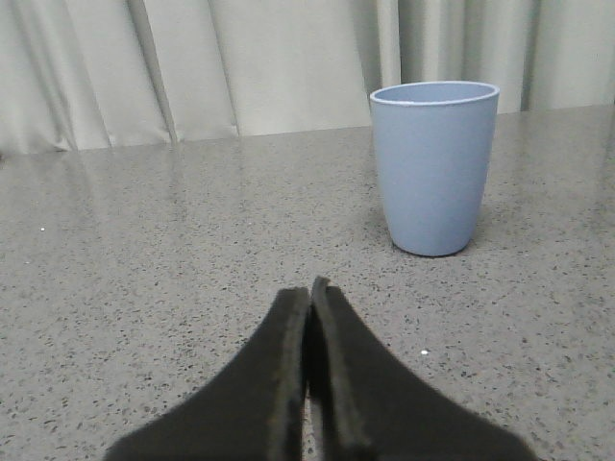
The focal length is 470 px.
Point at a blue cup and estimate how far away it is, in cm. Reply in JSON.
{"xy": [434, 166], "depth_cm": 28.2}
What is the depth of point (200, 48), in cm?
61.7
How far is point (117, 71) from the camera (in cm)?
62.5
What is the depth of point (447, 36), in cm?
65.9
